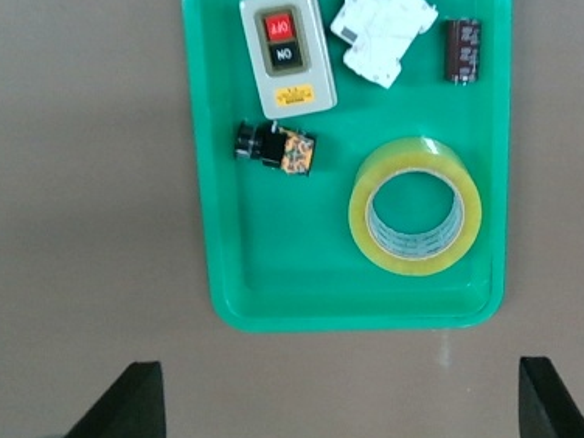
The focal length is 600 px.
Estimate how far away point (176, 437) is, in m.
0.609
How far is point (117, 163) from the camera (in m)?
0.541
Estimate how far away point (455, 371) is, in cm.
59.5
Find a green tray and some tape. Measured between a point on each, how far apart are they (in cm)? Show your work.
Green tray: at (289, 269), depth ≈ 56.6 cm
Tape: at (413, 253), depth ≈ 51.9 cm
Difference across the image ≈ 11.7 cm
Depth difference = 56.6 - 51.9 = 4.7 cm
Distance = √(difference across the image² + depth difference²) = √(11.7² + 4.7²) = 12.6 cm
